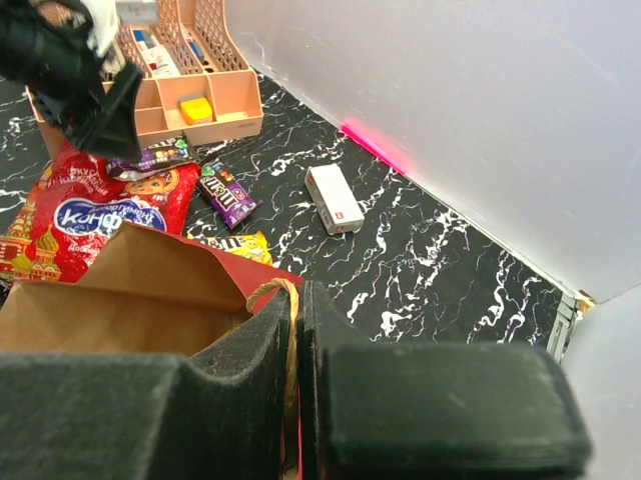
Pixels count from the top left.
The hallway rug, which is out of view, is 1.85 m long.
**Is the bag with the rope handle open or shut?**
The bag is open at the top.

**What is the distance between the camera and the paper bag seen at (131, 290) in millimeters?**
270 mm

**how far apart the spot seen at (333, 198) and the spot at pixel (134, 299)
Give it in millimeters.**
391 mm

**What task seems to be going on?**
Snacks and small items seem to be getting packed into a gift bag.

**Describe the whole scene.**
A black marbled surface holds a large red snack bag, several smaller snack packets and a small white box, with a peach-coloured organizer behind them. An open bag with a rope handle is in the foreground beside dark gripper fingers, and another dark gripper shows at the upper left. Plain pale panels stand along the right side.

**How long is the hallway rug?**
1.85 m

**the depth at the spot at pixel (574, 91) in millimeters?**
557 mm

